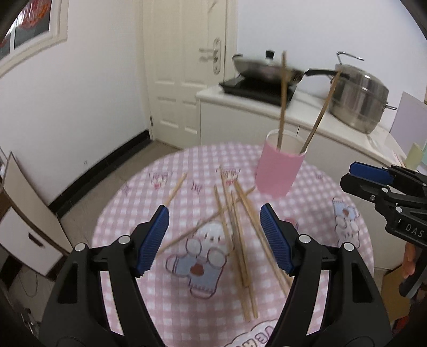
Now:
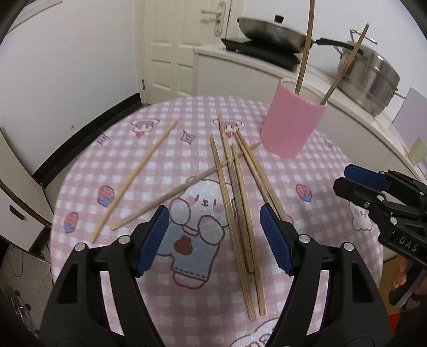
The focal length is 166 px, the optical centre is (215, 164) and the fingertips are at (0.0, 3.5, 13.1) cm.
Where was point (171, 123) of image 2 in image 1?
[182, 176]
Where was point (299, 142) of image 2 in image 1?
[287, 183]
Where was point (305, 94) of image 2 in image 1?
[287, 145]
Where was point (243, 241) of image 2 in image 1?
[239, 264]
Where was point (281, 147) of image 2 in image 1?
[273, 188]
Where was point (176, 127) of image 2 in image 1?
[186, 179]
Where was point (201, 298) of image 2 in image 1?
[210, 305]
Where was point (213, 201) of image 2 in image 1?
[218, 237]
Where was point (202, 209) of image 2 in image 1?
[210, 243]
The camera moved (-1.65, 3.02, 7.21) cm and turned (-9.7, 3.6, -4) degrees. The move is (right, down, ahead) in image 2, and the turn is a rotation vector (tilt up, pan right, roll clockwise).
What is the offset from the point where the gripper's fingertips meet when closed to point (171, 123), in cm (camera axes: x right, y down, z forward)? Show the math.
In image 1: (182, 176)
Lens distortion: too large to triangulate
Estimated depth ≈ 28.1 cm
Right of the camera ≈ -7.7 cm
Down from the camera ≈ -7.2 cm
From the fingertips = (right, down, depth) - fingertips = (-7.7, -7.2, 28.1) - (0.0, 3.5, 13.1) = (-7.7, -10.7, 15.0) cm
Between the fingers? no
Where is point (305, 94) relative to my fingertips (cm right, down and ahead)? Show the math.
In image 1: (287, 145)
Lens distortion: too large to triangulate
Estimated depth ≈ 23.5 cm
Right of the camera ≈ 15.4 cm
Down from the camera ≈ -11.9 cm
From the fingertips = (right, down, depth) - fingertips = (15.4, -11.9, 23.5) - (0.0, 3.5, 13.1) = (15.4, -15.4, 10.4) cm
Between the fingers? no
